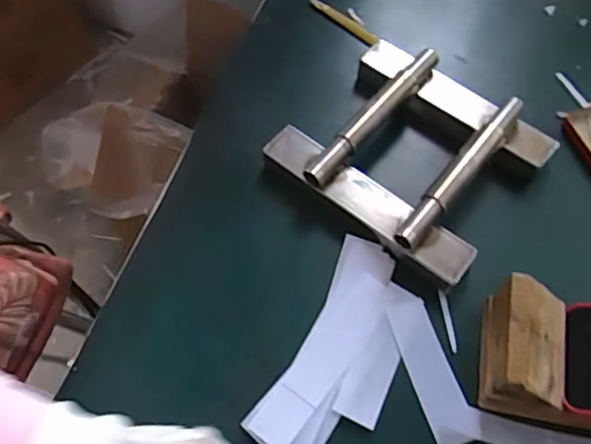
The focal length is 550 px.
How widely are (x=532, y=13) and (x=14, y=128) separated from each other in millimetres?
1206

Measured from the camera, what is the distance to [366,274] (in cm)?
44.9

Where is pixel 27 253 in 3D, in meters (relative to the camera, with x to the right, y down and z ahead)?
(-0.346, 0.041, 0.716)

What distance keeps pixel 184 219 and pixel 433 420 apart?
0.263 m

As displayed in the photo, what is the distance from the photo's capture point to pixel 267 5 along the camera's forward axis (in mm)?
609

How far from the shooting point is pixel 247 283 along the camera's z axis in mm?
464

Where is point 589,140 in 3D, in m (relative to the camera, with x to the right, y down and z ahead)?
(0.275, -0.076, 0.518)

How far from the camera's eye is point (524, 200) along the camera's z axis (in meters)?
0.494

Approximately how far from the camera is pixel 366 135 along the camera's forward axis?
1.591 ft

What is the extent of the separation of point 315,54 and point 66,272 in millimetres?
432

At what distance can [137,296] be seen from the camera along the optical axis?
17.93 inches

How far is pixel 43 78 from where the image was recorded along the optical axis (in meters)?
1.297

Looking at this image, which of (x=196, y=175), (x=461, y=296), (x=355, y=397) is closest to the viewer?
(x=355, y=397)

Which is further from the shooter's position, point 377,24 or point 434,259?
point 377,24

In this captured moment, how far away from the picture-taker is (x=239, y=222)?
490 mm

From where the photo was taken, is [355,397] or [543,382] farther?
[355,397]

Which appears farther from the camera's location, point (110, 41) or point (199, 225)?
point (110, 41)

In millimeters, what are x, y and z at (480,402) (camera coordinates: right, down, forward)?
(135, 132, 404)

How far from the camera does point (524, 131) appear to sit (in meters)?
0.490

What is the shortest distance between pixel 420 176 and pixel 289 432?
25.3cm

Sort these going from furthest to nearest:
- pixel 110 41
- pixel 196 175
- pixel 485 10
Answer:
pixel 110 41 → pixel 485 10 → pixel 196 175

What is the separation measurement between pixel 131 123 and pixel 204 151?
0.493m

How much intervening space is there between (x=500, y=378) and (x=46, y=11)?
1.289 m
